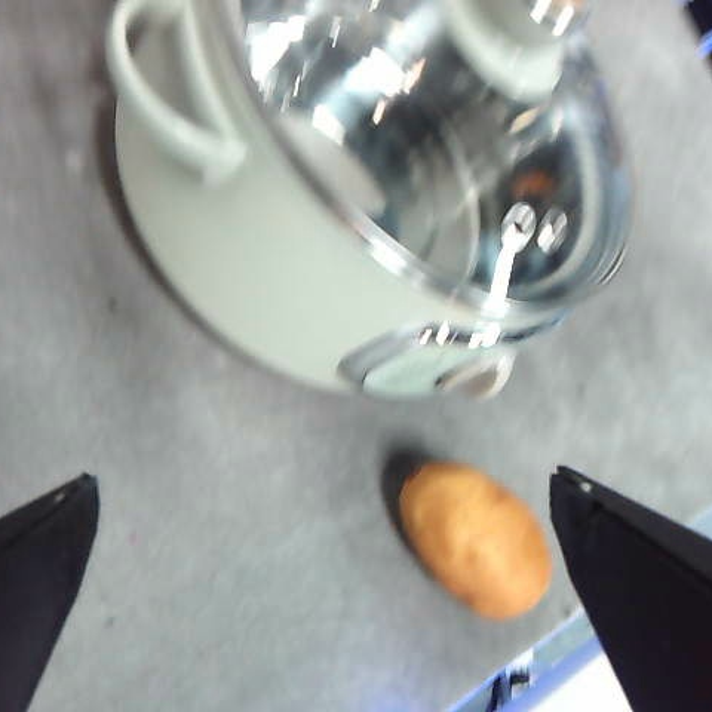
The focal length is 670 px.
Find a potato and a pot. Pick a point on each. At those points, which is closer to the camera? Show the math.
Potato: pixel (476, 539), depth: about 36.0 cm
Pot: pixel (272, 284), depth: about 27.9 cm
Depths: 27.9 < 36.0
Answer: pot
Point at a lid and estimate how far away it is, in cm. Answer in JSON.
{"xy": [433, 134], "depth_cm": 43.2}
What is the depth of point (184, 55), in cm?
24.9
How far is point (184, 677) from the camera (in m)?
0.299
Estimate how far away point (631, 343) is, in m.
0.567
